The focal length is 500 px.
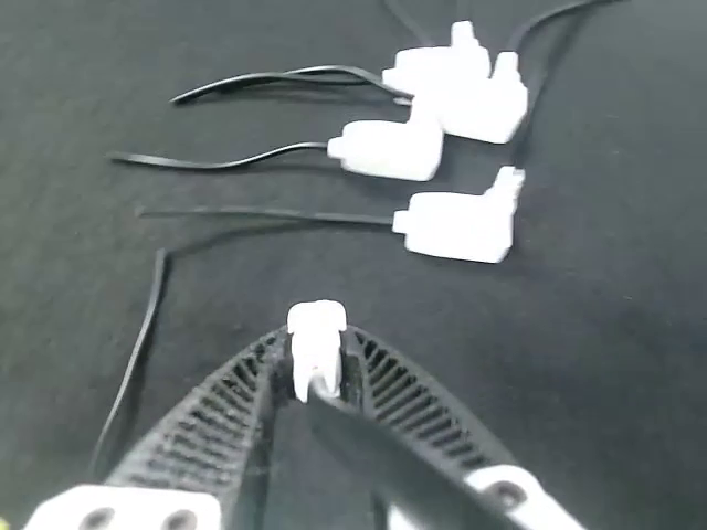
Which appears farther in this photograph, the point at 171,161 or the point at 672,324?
the point at 171,161

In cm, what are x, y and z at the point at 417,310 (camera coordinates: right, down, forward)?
(3.4, 2.6, 24.4)

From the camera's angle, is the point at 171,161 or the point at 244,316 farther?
the point at 171,161

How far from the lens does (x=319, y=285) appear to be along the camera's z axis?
0.25 m

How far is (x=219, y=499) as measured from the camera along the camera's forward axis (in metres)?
0.08

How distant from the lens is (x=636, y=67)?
297 mm

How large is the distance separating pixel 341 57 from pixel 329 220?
0.11 meters

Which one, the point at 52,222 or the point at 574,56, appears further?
the point at 574,56

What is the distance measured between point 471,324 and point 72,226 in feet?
0.68

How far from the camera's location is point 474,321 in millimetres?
242

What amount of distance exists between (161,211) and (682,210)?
0.893ft

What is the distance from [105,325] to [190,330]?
41 millimetres

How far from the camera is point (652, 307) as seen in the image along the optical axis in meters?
0.25

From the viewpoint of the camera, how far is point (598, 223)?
10.29 inches

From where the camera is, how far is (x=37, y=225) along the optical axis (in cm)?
25.9

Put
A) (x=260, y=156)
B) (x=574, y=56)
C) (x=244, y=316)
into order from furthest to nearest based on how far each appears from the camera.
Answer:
(x=574, y=56) → (x=260, y=156) → (x=244, y=316)

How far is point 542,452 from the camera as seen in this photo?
0.727 ft

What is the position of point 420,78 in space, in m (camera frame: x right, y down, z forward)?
(0.041, -0.100, 0.281)

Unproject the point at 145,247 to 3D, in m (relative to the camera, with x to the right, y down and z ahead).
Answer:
(-0.102, -0.005, 0.255)

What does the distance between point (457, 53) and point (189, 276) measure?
7.33 inches

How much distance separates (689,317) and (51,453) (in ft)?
0.99

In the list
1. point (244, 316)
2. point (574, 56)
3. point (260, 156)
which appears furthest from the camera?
point (574, 56)

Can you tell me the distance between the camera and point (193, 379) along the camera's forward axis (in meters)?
0.23
